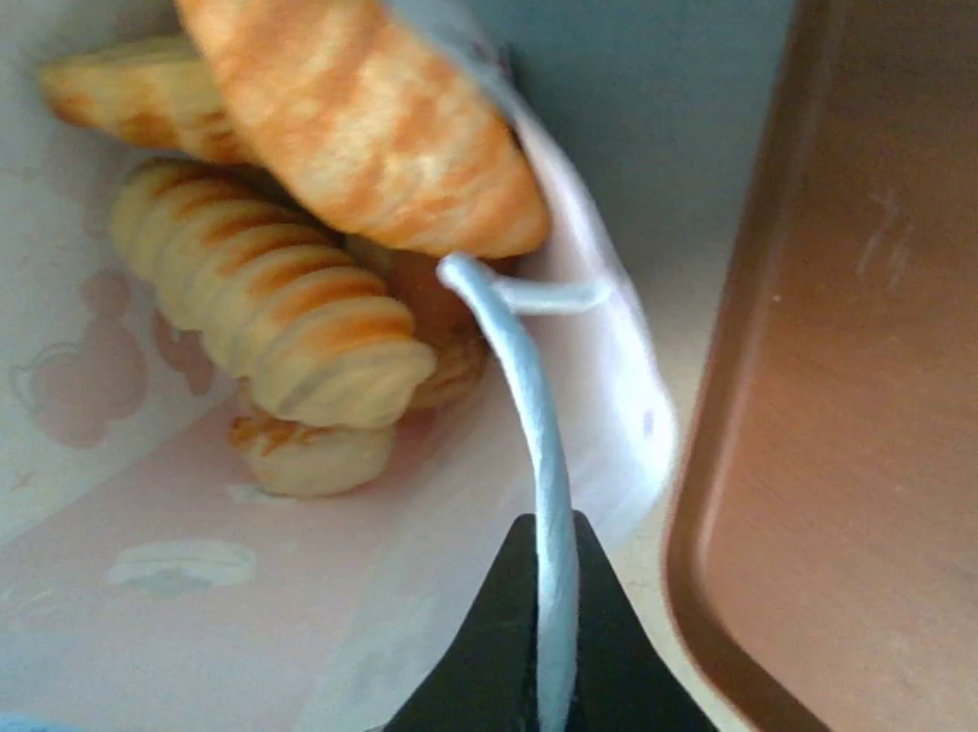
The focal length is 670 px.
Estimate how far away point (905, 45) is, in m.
0.17
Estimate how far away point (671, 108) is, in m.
0.24
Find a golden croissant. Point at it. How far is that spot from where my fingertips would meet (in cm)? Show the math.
Where the fingertips would meet: pixel (551, 546), depth ≈ 9.6 cm
Golden croissant: pixel (383, 139), depth ≈ 16.2 cm
Ahead = object depth - fingertip depth = 16.2 - 9.6 = 6.6 cm
Right of the fingertips ≈ -4.0 cm
Down from the fingertips ≈ -7.6 cm
Total distance = √(ahead² + right² + down²) = √(6.6² + (-4.0)² + (-7.6)²) = 10.8 cm
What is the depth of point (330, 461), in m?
0.22
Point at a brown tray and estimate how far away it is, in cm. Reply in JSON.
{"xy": [876, 553], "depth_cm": 17.3}
